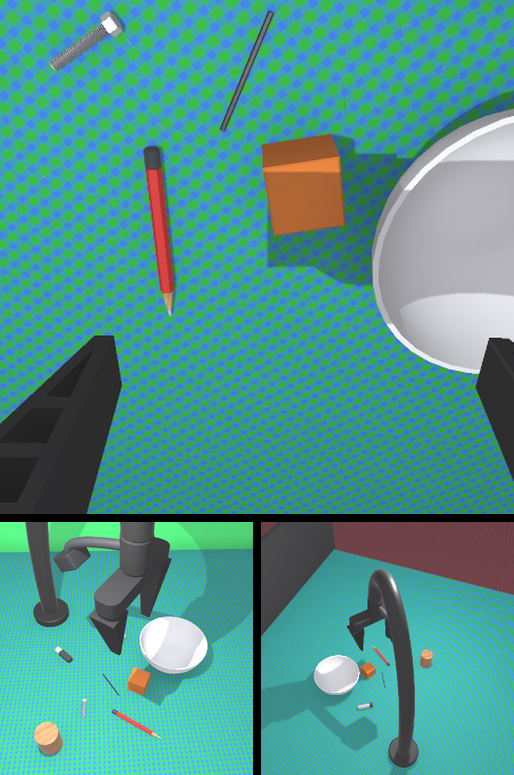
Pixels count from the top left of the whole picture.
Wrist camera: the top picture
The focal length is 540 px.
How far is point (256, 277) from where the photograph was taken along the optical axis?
34.3cm

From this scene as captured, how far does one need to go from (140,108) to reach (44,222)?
3.66 inches

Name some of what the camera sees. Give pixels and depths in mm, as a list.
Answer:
- block (303, 184): 271 mm
- bolt (88, 40): 266 mm
- pencil (159, 222): 314 mm
- bowl (510, 238): 325 mm

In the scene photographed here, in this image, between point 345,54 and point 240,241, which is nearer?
point 345,54

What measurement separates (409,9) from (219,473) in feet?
1.177

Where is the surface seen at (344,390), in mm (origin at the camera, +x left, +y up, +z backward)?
(-63, -97, -392)

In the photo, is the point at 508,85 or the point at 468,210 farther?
the point at 468,210

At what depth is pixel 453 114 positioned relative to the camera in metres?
0.291

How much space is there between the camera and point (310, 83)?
28.3 cm

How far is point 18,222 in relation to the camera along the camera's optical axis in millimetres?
323

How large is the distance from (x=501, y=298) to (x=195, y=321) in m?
0.194

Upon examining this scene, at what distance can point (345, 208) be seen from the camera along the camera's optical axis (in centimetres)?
31.9

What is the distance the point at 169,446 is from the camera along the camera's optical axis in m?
0.420

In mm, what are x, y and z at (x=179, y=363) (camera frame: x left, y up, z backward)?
(54, -74, -378)

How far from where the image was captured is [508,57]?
0.277 meters

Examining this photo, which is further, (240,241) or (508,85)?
(240,241)

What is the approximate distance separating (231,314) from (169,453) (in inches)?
5.63

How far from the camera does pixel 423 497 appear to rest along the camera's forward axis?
0.453 meters
